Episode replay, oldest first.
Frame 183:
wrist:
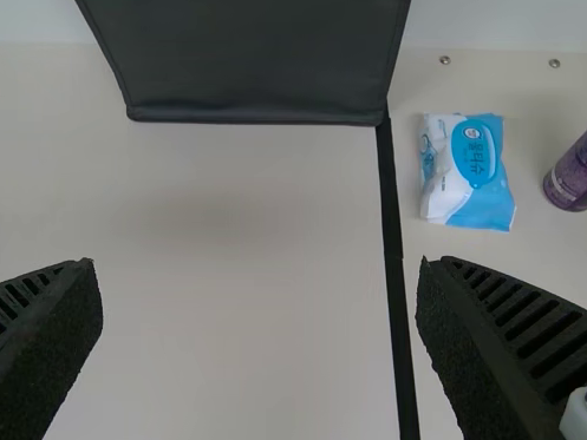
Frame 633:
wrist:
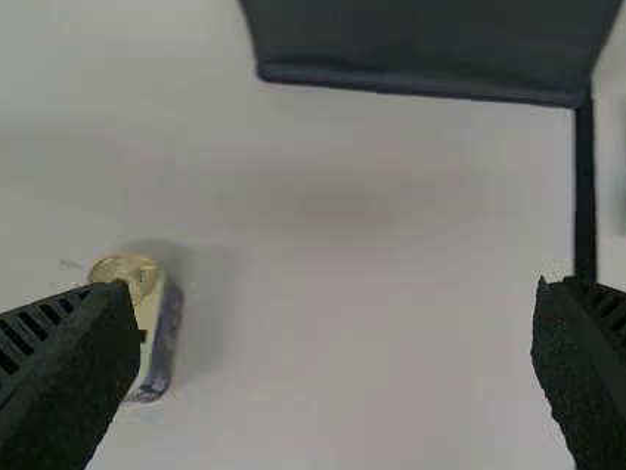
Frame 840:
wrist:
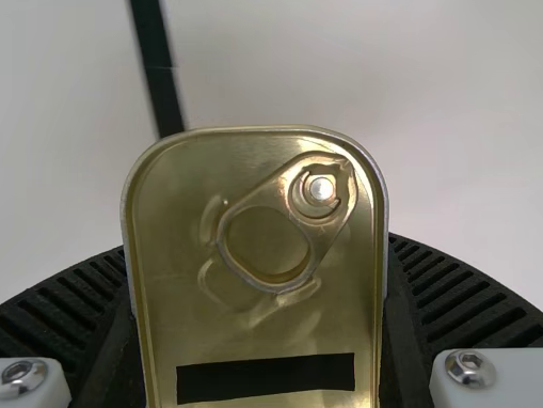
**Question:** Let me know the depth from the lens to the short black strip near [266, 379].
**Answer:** The z-distance from the camera to the short black strip near [266, 379] is 9 cm.

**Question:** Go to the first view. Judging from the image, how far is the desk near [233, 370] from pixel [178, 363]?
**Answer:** Between the desk near [233, 370] and pixel [178, 363], the distance is 5 cm.

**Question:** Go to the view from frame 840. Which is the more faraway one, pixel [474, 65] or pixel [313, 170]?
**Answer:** Checking pixel [474, 65] against pixel [313, 170], the farther from the camera turns out to be pixel [474, 65].

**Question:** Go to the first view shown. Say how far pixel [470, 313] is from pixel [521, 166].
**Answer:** The straight-line distance between pixel [470, 313] and pixel [521, 166] is 50 cm.

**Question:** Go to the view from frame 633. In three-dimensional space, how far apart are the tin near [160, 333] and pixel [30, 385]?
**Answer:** Pixel [30, 385] lies at a distance from the tin near [160, 333] of about 35 cm.

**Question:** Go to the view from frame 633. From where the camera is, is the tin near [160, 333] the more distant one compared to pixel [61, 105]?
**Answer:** No.

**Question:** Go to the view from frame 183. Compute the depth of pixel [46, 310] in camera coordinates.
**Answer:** Pixel [46, 310] lies at roughly 9 cm from the camera.

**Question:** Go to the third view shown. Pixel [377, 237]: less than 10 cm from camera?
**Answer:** Yes.

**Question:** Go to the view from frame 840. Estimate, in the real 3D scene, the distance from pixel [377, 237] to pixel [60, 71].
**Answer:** Pixel [377, 237] and pixel [60, 71] are 25 cm apart.

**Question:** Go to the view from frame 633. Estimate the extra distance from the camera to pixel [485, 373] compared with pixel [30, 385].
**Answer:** The distance from the camera to pixel [485, 373] exceeds that to pixel [30, 385] by 33 cm.

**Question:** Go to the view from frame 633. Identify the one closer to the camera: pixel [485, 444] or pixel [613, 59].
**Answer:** Of pixel [485, 444] and pixel [613, 59], the lower depth value goes to pixel [485, 444].

